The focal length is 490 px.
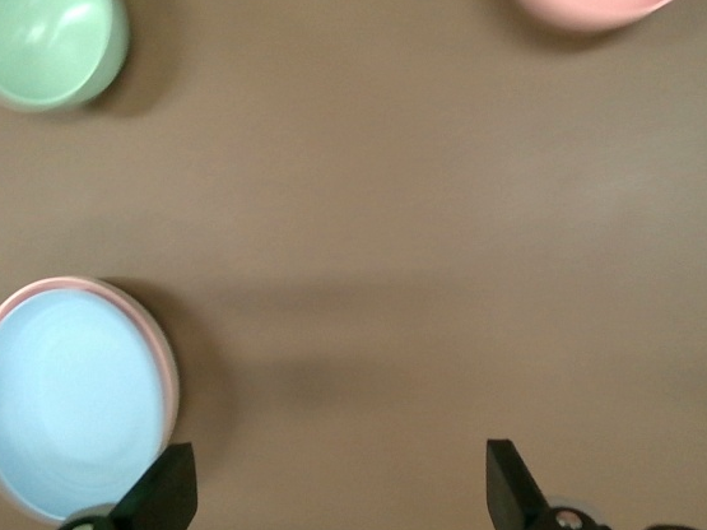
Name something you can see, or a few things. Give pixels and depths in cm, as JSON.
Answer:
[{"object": "blue plate", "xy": [73, 395], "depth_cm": 43.9}]

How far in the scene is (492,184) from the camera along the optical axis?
38.9 cm

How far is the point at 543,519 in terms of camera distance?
0.341ft

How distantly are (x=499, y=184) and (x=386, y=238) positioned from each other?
0.101 metres

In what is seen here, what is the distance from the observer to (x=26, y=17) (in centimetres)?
42.8

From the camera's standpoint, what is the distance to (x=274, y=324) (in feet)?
1.422

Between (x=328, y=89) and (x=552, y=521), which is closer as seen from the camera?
(x=552, y=521)

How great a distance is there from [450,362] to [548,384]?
0.079 m

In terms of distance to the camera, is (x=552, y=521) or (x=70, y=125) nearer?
(x=552, y=521)

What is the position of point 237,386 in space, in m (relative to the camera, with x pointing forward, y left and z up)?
(0.442, 0.103, -0.109)

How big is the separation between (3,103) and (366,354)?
1.312ft

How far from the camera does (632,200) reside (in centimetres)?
36.8

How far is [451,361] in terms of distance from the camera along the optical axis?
15.82 inches

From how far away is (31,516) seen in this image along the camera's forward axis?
18.39 inches

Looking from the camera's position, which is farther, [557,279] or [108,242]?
[108,242]

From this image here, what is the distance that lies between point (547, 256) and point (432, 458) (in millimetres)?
192

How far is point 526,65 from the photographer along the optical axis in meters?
0.377

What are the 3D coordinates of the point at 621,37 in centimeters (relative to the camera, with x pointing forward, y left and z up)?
(36.1, -20.1, 17.1)
